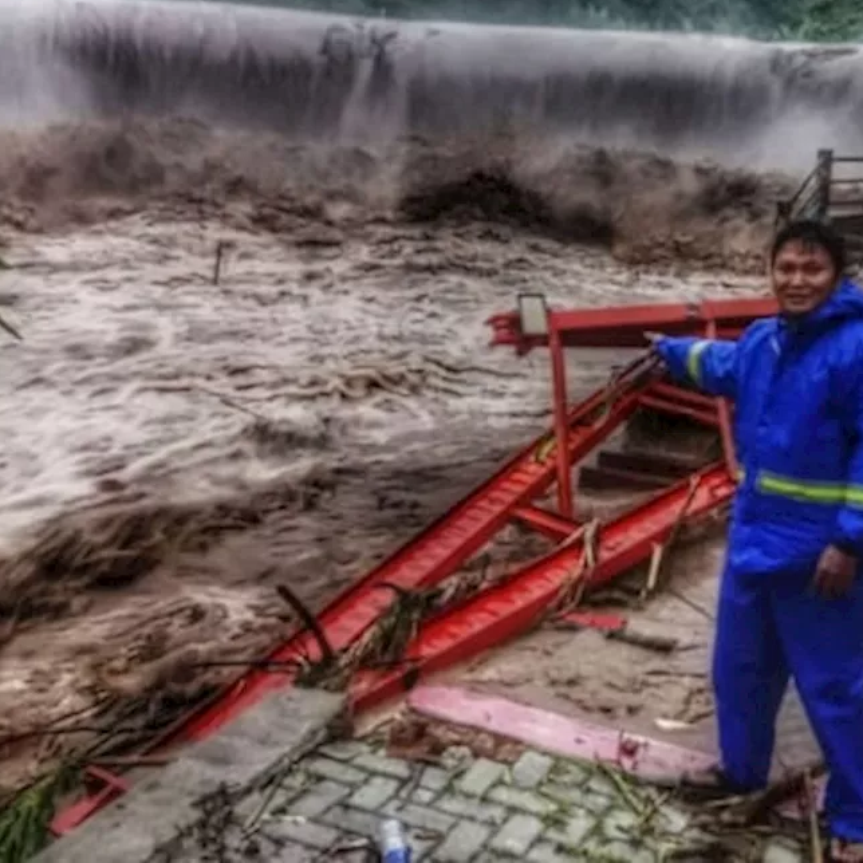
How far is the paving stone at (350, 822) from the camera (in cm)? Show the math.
Endpoints: (310, 819), (376, 836)
Actual span ≈ 18.3 cm
Span in the image = √((376 − 310)² + (836 − 819)²) = 68 px
Focal length ≈ 1240 px
Distance = focal length × actual span / span in the image = 1240 × 18.3 / 68 = 333.7 cm
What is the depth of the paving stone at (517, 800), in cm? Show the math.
Endpoints: (490, 791), (558, 809)
Actual span ≈ 19.4 cm
Span in the image = √((558 − 490)² + (809 − 791)²) = 70 px
Distance = focal length × actual span / span in the image = 1240 × 19.4 / 70 = 343.7 cm
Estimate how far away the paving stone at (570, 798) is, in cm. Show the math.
Endpoints: (539, 791), (611, 804)
Actual span ≈ 20.5 cm
Span in the image = √((611 − 539)² + (804 − 791)²) = 73 px
Distance = focal length × actual span / span in the image = 1240 × 20.5 / 73 = 348.2 cm
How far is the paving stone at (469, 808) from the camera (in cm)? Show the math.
Endpoints: (431, 804), (506, 814)
Actual span ≈ 20.7 cm
Span in the image = √((506 − 431)² + (814 − 804)²) = 76 px
Distance = focal length × actual span / span in the image = 1240 × 20.7 / 76 = 337.7 cm
